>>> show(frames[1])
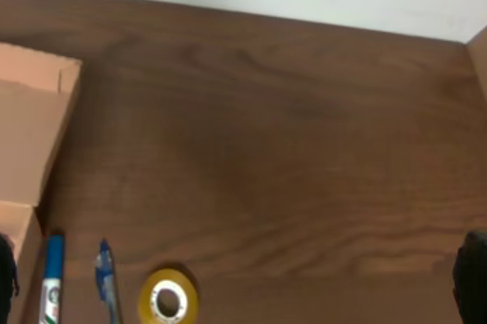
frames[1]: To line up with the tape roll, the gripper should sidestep left.
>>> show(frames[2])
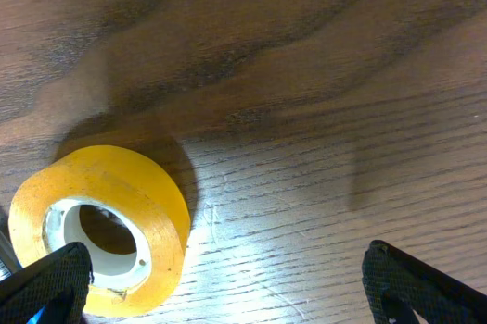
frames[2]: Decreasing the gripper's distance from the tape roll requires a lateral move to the left.
